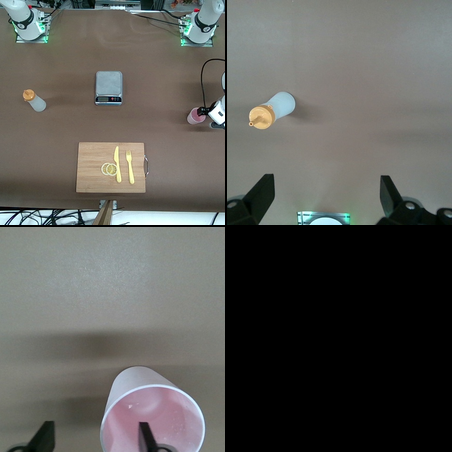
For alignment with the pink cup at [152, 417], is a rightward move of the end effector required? Yep.
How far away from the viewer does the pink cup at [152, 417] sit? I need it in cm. 21.9
